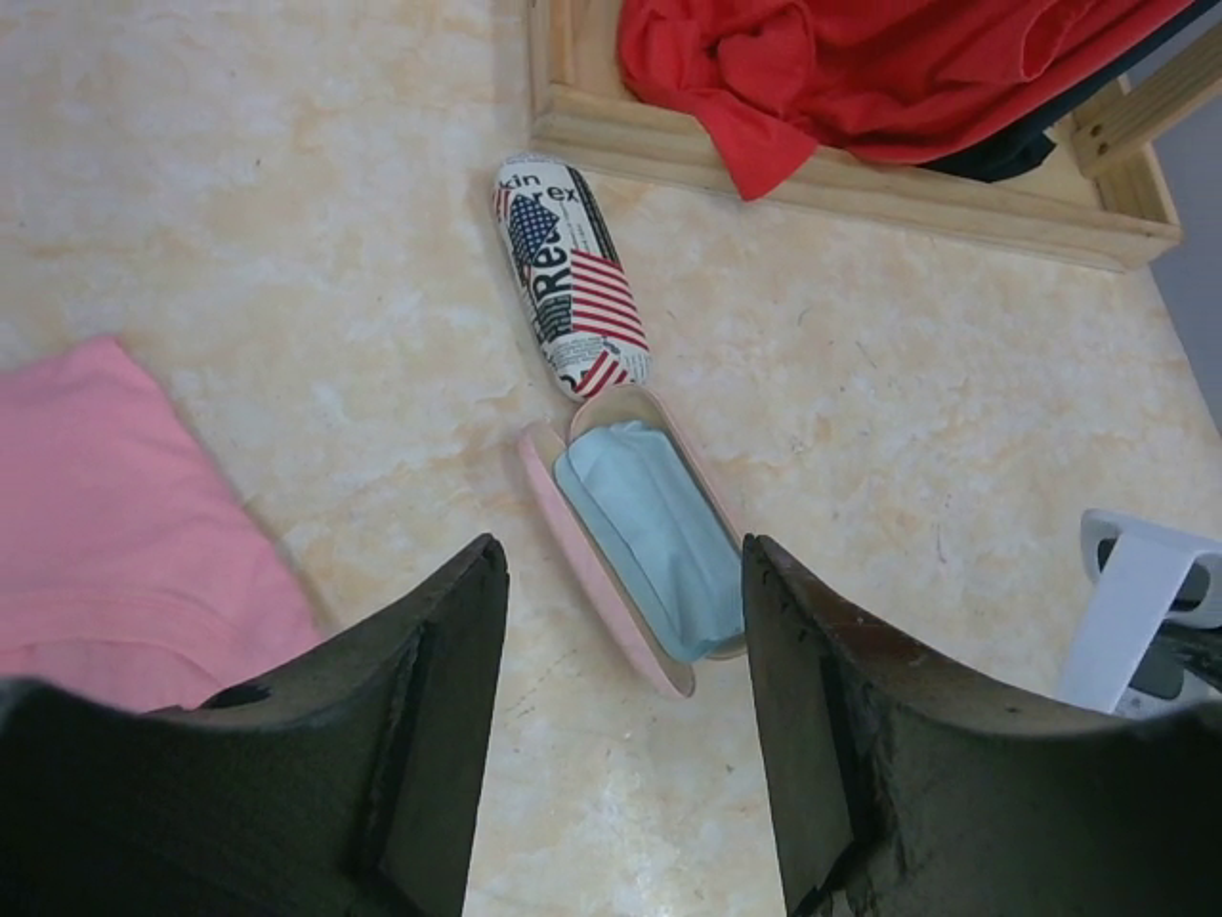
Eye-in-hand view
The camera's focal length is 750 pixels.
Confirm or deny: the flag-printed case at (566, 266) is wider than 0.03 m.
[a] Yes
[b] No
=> a
